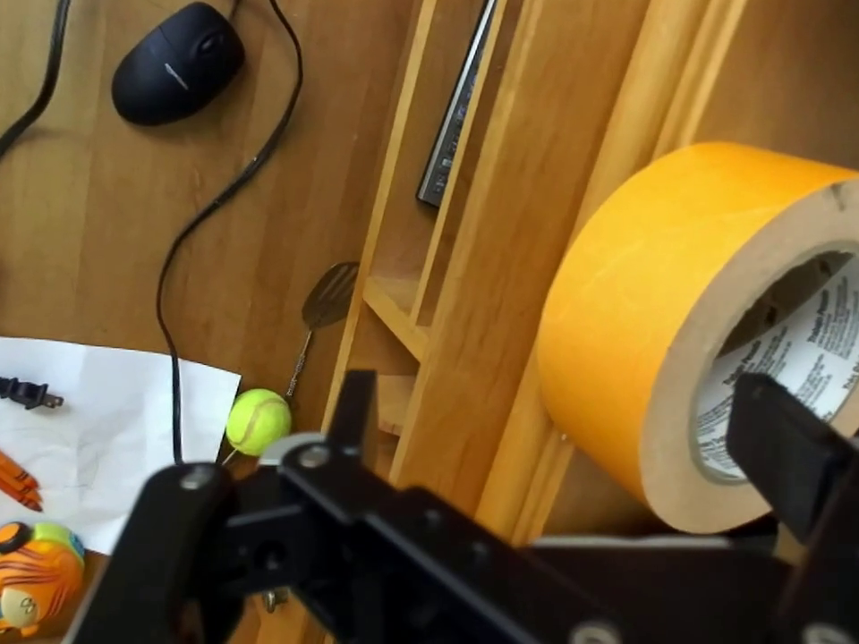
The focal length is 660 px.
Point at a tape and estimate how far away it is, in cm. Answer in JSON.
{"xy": [746, 262], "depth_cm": 16.2}
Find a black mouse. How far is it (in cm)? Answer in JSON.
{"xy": [177, 70], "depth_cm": 48.1}
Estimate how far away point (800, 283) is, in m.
0.21
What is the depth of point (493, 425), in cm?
27.9
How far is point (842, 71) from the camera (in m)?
0.22
